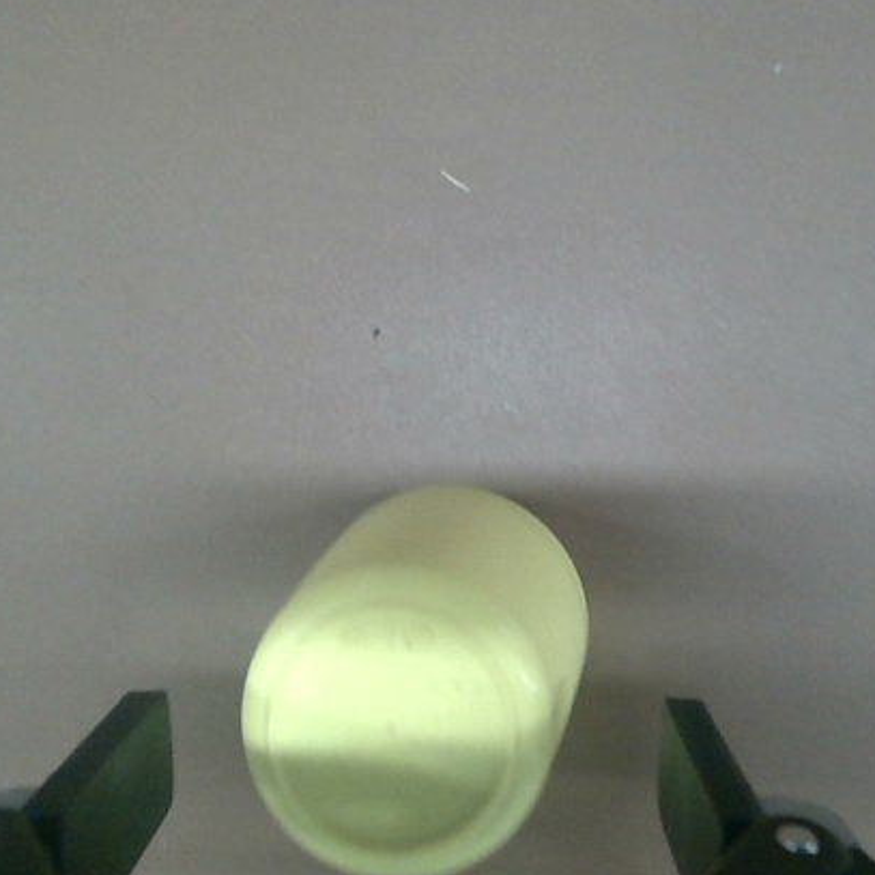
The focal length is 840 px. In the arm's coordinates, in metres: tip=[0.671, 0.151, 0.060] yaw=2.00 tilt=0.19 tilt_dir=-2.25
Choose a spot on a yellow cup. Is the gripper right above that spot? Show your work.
Yellow cup: at (413, 676)
Where the gripper would land: (423, 718)
Error right in the image ≈ 0.002 m
Error up in the image ≈ 0.014 m
Image right, in the arm's axes = (cos(yaw), sin(yaw)) = (cos(2.00), sin(2.00)) = (-0.416, 0.909)
Image up, in the arm's axes = (-sin(yaw), cos(yaw)) = (-0.909, -0.416)
Move = error right × image right + error up × image up = 0.002 × (-0.416, 0.909) + 0.014 × (-0.909, -0.416) = (-0.014, -0.004) m
New position = tip + move = (0.671, 0.151) + (-0.014, -0.004) = (0.657, 0.147) m
Distance to move = √((-0.014)² + (-0.004)²) = 0.015 m
Lined up (within 0.02 m)? 0.015 < 0.02, so yes
